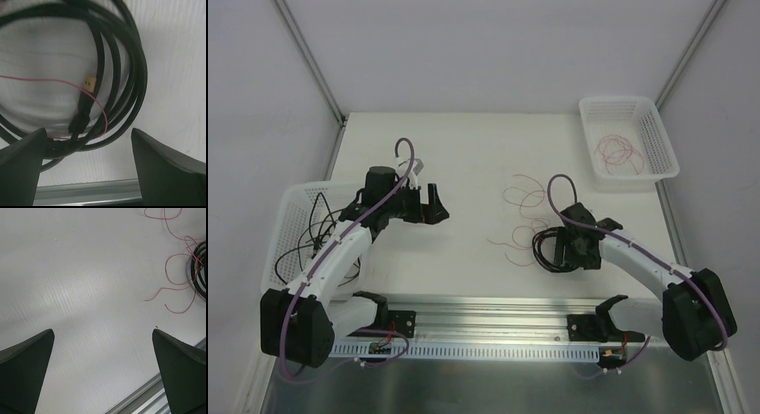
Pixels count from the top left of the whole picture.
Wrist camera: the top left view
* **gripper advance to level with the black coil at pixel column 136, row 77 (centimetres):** 3.3
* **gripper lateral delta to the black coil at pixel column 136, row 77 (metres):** 0.038 right
